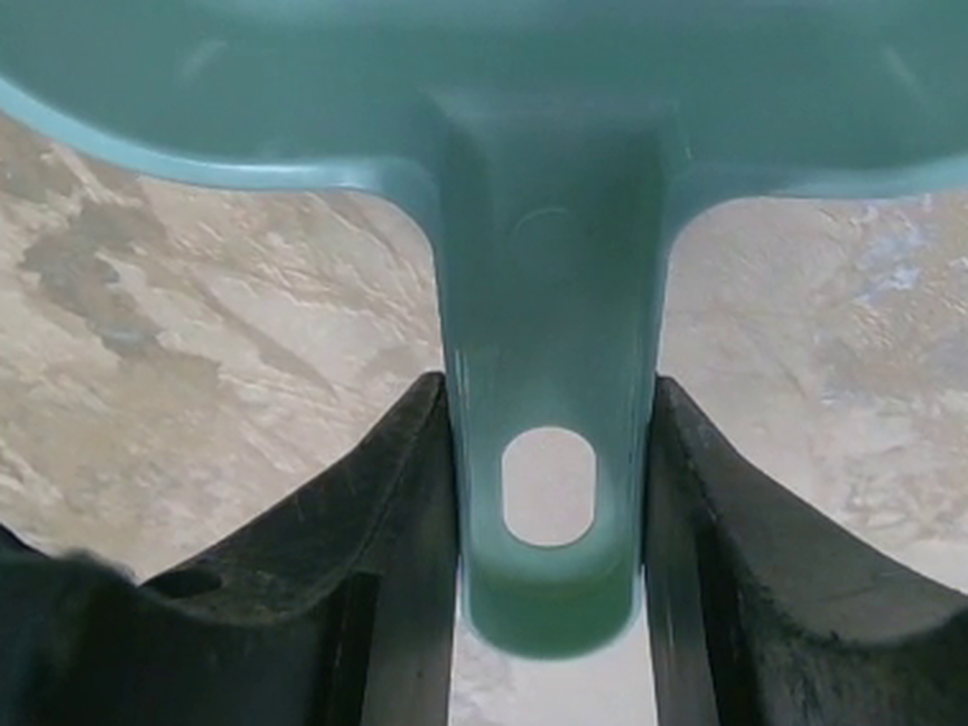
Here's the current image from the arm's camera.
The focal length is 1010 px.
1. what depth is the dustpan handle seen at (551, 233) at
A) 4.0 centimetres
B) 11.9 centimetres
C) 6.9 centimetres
B)
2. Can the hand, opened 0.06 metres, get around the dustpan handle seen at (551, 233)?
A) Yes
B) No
A)
